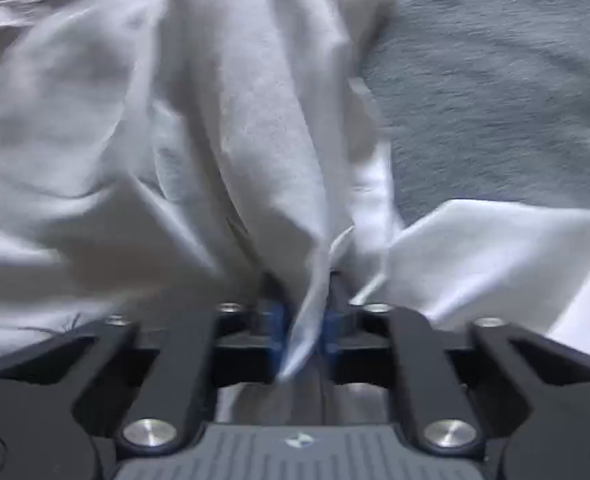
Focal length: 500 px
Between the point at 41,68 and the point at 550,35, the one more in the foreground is the point at 41,68.
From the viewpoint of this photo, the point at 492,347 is 77 millimetres away.
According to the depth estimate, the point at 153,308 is 133 millimetres from the camera.
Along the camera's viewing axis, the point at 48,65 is 177 millimetres out.
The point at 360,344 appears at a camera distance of 89 millimetres.
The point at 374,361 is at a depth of 88 millimetres.
